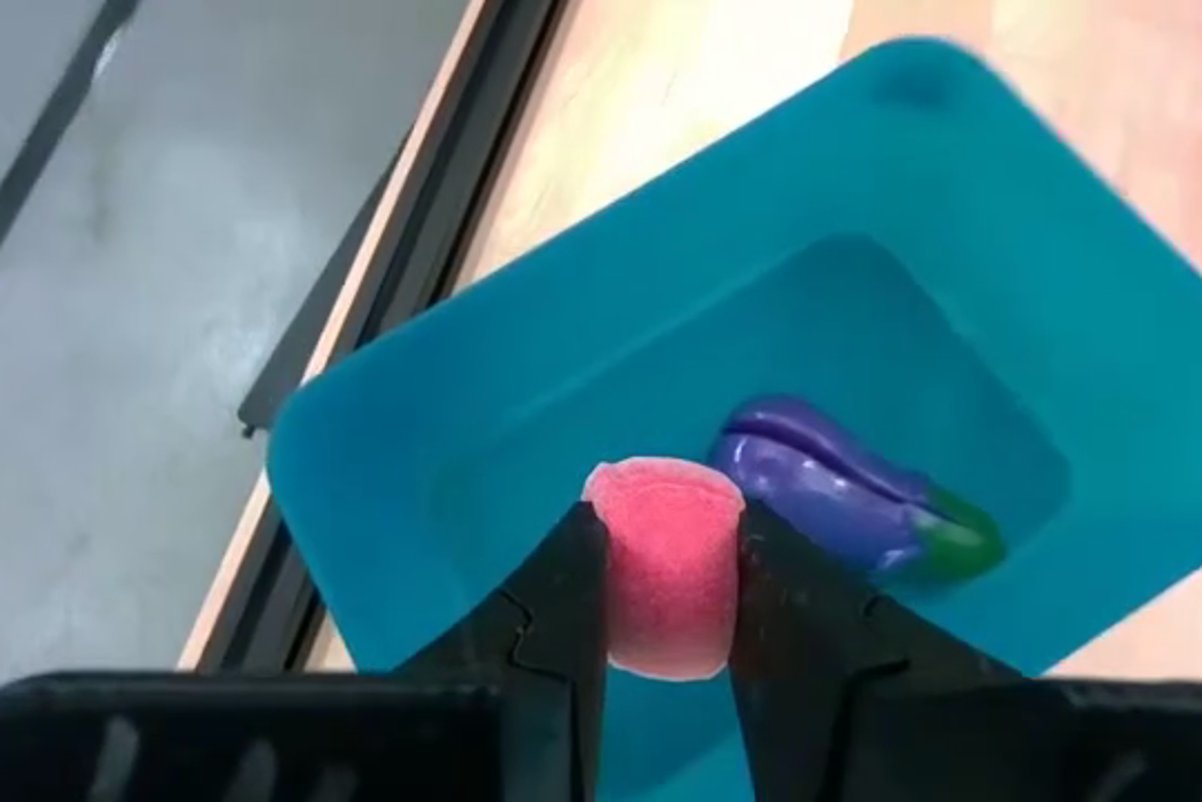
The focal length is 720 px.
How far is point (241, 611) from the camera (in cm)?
19.1
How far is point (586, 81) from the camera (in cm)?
25.1
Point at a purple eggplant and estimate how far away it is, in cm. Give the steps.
Location: (842, 484)
Edge pixels: (729, 424), (976, 575)
Apparent size = √((976 − 729)² + (575 − 424)²) = 289 px
Real size ≈ 6.6 cm
Depth = focal length × real size / apparent size = 720 × 6.6 / 289 = 16.4 cm
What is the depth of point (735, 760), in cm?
16.6
